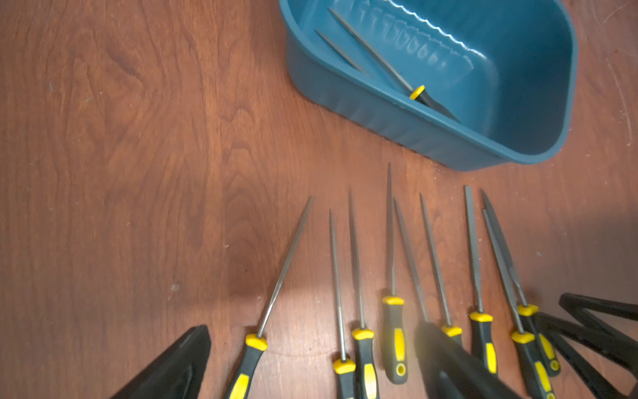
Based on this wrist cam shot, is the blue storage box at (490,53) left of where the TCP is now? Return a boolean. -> false
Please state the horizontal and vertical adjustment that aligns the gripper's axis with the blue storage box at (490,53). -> 18.8 centimetres right / 11.4 centimetres up
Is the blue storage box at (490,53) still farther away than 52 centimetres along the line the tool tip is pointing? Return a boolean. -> false
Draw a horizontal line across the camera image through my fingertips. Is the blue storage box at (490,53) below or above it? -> above
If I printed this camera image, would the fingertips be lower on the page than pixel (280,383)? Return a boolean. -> false
